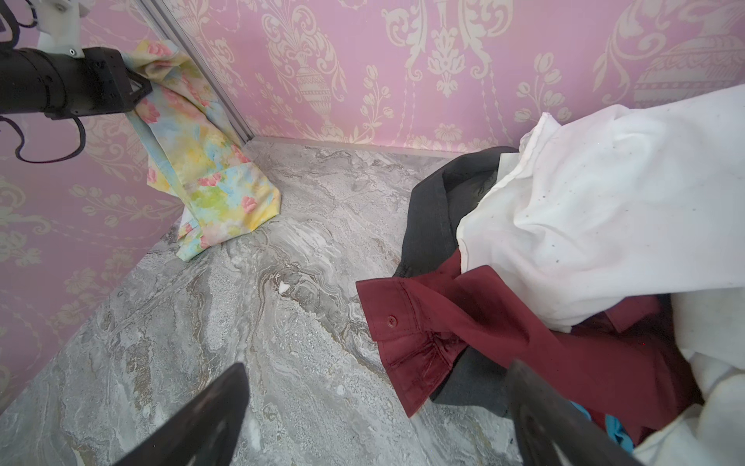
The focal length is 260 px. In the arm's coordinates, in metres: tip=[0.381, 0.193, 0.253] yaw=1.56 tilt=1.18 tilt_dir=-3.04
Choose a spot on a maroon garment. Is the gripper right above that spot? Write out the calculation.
Maroon garment: at (624, 374)
Going straight down, the gripper lands at: (430, 430)
Gap right in the picture ≈ 0.145 m
Gap up in the picture ≈ 0.019 m
Picture right, in the arm's axes = (cos(yaw), sin(yaw)) = (cos(1.56), sin(1.56)) = (0.011, 1.000)
Picture up, in the arm's axes = (-sin(yaw), cos(yaw)) = (-1.000, 0.011)
Move = gap right × picture right + gap up × picture up = 0.145 × (0.011, 1.000) + 0.019 × (-1.000, 0.011) = (-0.017, 0.145) m
Goal = tip + move = (0.381, 0.193) + (-0.017, 0.145) = (0.364, 0.338) m
Distance to move = √((-0.017)² + 0.145²) = 0.146 m
Lined up (within 0.02 m)? 0.146 ≥ 0.02, so no
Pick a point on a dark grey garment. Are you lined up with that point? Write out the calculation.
Dark grey garment: at (448, 193)
Going straight down, the gripper lands at: (430, 430)
Gap right in the picture ≈ 0.071 m
Gap up in the picture ≈ 0.270 m
Picture right, in the arm's axes = (cos(yaw), sin(yaw)) = (cos(1.56), sin(1.56)) = (0.011, 1.000)
Picture up, in the arm's axes = (-sin(yaw), cos(yaw)) = (-1.000, 0.011)
Move = gap right × picture right + gap up × picture up = 0.071 × (0.011, 1.000) + 0.270 × (-1.000, 0.011) = (-0.269, 0.074) m
Goal = tip + move = (0.381, 0.193) + (-0.269, 0.074) = (0.112, 0.267) m
Distance to move = √((-0.269)² + 0.074²) = 0.279 m
Lined up (within 0.02 m)? 0.279 ≥ 0.02, so no
